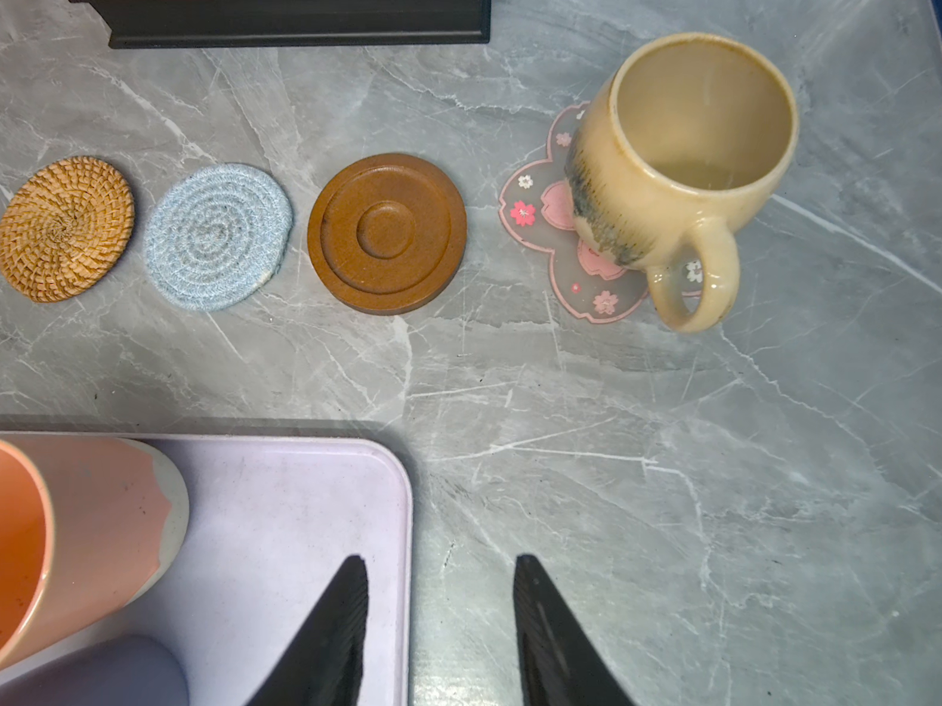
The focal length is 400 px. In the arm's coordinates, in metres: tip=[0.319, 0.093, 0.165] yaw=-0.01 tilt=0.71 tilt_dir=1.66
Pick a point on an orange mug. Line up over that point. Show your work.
Orange mug: at (33, 530)
Spot straight below the gripper: (457, 498)
Gap right in the picture ≈ -0.235 m
Gap up in the picture ≈ -0.013 m
Picture right, in the arm's axes = (cos(yaw), sin(yaw)) = (cos(-0.01), sin(-0.01)) = (1.000, -0.010)
Picture up, in the arm's axes = (-sin(yaw), cos(yaw)) = (0.010, 1.000)
Move = gap right × picture right + gap up × picture up = -0.235 × (1.000, -0.010) + (-0.013) × (0.010, 1.000) = (-0.235, -0.011) m
Goal = tip + move = (0.319, 0.093) + (-0.235, -0.011) = (0.084, 0.082) m
Length of the move = √((-0.235)² + (-0.011)²) = 0.235 m
Already lined up (within 0.02 m)? 0.235 ≥ 0.02, so no
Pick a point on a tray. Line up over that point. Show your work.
Tray: at (316, 495)
Spot straight below the gripper: (457, 498)
Gap right in the picture ≈ -0.086 m
Gap up in the picture ≈ 0.001 m
Picture right, in the arm's axes = (cos(yaw), sin(yaw)) = (cos(-0.01), sin(-0.01)) = (1.000, -0.010)
Picture up, in the arm's axes = (-sin(yaw), cos(yaw)) = (0.010, 1.000)
Move = gap right × picture right + gap up × picture up = -0.086 × (1.000, -0.010) + 0.001 × (0.010, 1.000) = (-0.086, 0.002) m
Goal = tip + move = (0.319, 0.093) + (-0.086, 0.002) = (0.233, 0.095) m
Length of the move = √((-0.086)² + 0.002²) = 0.086 m
Already lined up (within 0.02 m)? 0.086 ≥ 0.02, so no
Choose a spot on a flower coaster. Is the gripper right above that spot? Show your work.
Flower coaster: at (598, 289)
Spot straight below the gripper: (457, 498)
Gap right in the picture ≈ 0.095 m
Gap up in the picture ≈ 0.122 m
Picture right, in the arm's axes = (cos(yaw), sin(yaw)) = (cos(-0.01), sin(-0.01)) = (1.000, -0.010)
Picture up, in the arm's axes = (-sin(yaw), cos(yaw)) = (0.010, 1.000)
Move = gap right × picture right + gap up × picture up = 0.095 × (1.000, -0.010) + 0.122 × (0.010, 1.000) = (0.096, 0.121) m
Goal = tip + move = (0.319, 0.093) + (0.096, 0.121) = (0.415, 0.214) m
Length of the move = √(0.096² + 0.121²) = 0.154 m
Lined up (within 0.02 m)? 0.154 ≥ 0.02, so no
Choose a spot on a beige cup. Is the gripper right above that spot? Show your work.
Beige cup: at (686, 138)
Spot straight below the gripper: (457, 498)
Gap right in the picture ≈ 0.143 m
Gap up in the picture ≈ 0.197 m
Picture right, in the arm's axes = (cos(yaw), sin(yaw)) = (cos(-0.01), sin(-0.01)) = (1.000, -0.010)
Picture up, in the arm's axes = (-sin(yaw), cos(yaw)) = (0.010, 1.000)
Move = gap right × picture right + gap up × picture up = 0.143 × (1.000, -0.010) + 0.197 × (0.010, 1.000) = (0.145, 0.196) m
Goal = tip + move = (0.319, 0.093) + (0.145, 0.196) = (0.464, 0.289) m
Length of the move = √(0.145² + 0.196²) = 0.244 m
Lined up (within 0.02 m)? 0.244 ≥ 0.02, so no
